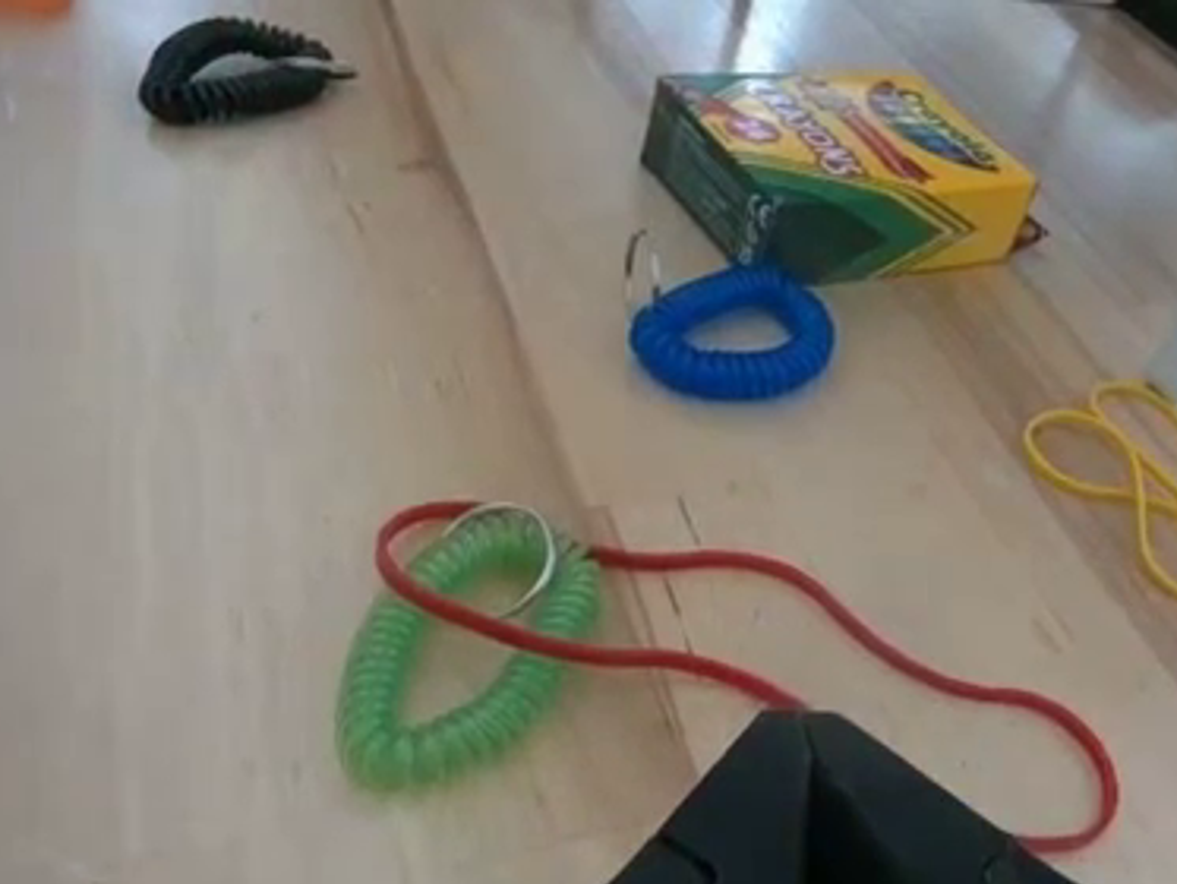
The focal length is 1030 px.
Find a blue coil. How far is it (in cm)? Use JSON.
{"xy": [721, 377], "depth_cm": 24.6}
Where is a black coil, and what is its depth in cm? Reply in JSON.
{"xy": [190, 99], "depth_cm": 27.7}
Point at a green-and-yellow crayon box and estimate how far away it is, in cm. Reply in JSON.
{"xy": [834, 172], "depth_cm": 28.2}
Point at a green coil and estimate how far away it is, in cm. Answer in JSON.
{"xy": [399, 756], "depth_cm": 16.7}
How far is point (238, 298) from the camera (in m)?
0.236
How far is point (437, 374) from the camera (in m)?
0.234
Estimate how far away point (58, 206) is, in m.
0.245
